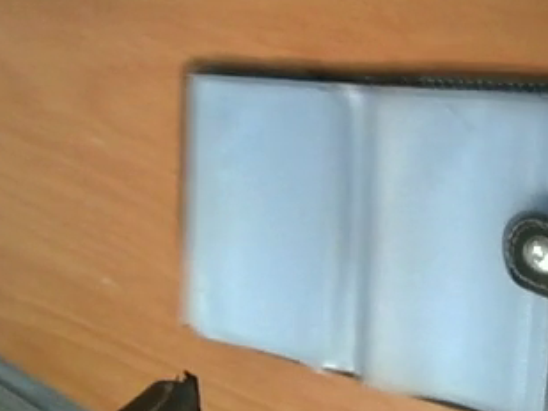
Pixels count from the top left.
Who's closer to the camera, the card holder at [396, 229] or the spot at pixel [146, 399]?
Options: the spot at pixel [146, 399] | the card holder at [396, 229]
the spot at pixel [146, 399]
What's the depth to the spot at pixel [114, 146]?
Options: 0.105 meters | 0.177 meters | 0.299 meters | 0.506 meters
0.299 meters
What distance is the spot at pixel [449, 199] from the camera at?
Options: 0.198 meters | 0.091 meters
0.198 meters
